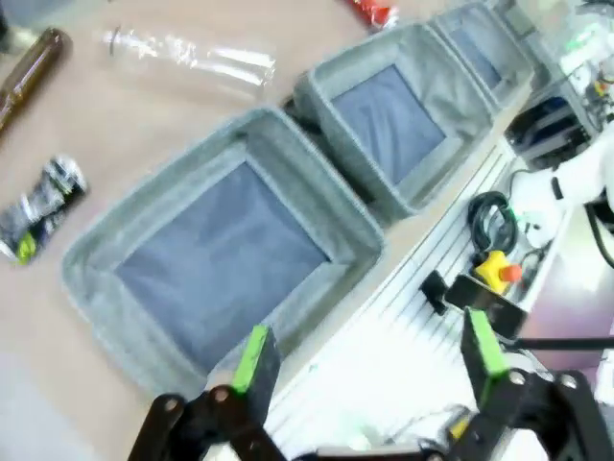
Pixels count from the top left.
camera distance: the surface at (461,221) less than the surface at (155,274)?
no
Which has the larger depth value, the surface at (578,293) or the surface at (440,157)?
the surface at (578,293)
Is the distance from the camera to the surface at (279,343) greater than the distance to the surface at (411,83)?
no
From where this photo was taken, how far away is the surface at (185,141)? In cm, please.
40.1 cm
